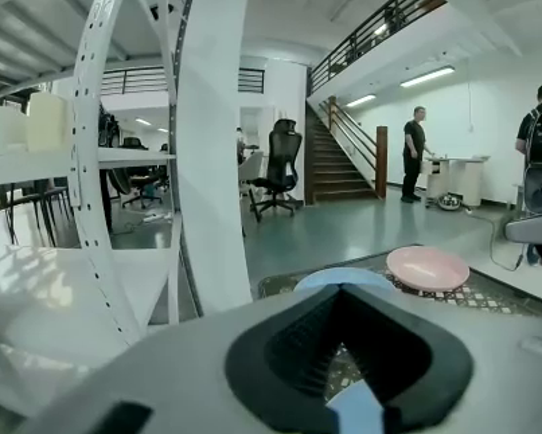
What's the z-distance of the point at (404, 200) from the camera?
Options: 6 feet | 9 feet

9 feet

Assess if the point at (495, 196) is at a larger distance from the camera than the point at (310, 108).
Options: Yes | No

No

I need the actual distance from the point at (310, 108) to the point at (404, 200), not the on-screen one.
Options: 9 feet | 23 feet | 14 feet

14 feet

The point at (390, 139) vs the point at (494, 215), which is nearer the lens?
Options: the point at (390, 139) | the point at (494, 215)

the point at (494, 215)

